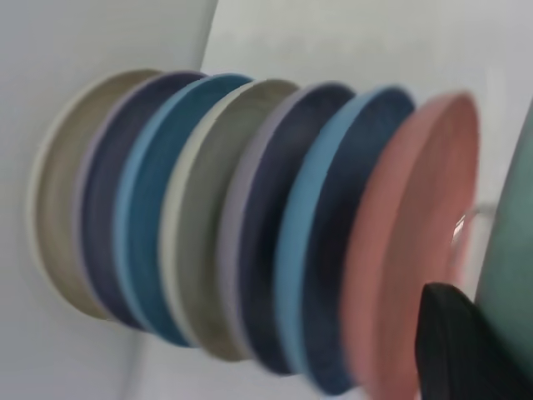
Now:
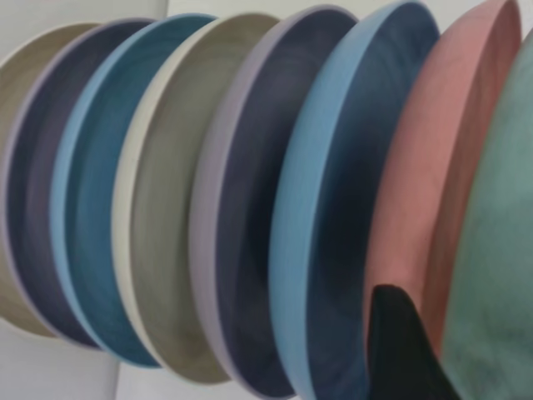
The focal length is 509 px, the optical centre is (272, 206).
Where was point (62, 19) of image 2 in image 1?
[124, 56]
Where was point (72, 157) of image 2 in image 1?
[140, 172]
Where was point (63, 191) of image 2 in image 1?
[132, 196]
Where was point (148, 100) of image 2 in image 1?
[199, 135]
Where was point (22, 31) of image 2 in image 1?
[92, 64]
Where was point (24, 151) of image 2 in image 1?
[100, 164]
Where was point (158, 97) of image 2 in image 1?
[207, 134]
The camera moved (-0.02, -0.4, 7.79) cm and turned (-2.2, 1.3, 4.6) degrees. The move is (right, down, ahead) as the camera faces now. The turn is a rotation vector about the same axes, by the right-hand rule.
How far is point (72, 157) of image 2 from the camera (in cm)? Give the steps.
In image 1: (140, 172)
Lens distortion: small
With the camera's turn undone = (140, 172) rotated by (2.2, -1.3, -4.6) degrees = (124, 163)
Parallax in x = 124 - 72 = 52 px
Pixels from centre = 124 - 272 = -148 px
Depth = (focal length * move right - pixels from centre * move ahead) / parallax = (509 * (-0.02) - (-148) * 7.79) / 52 = (-10.18 - (-1152.92)) / 52 = 1142.74 / 52 = 22.0 cm
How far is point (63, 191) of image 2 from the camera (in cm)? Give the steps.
In image 1: (132, 196)
Lens distortion: small
With the camera's turn undone = (132, 196) rotated by (2.2, -1.3, -4.6) degrees = (118, 188)
Parallax in x = 118 - 63 = 55 px
Pixels from centre = 118 - 272 = -154 px
Depth = (focal length * move right - pixels from centre * move ahead) / parallax = (509 * (-0.02) - (-154) * 7.79) / 55 = (-10.18 - (-1199.66)) / 55 = 1189.48 / 55 = 21.6 cm
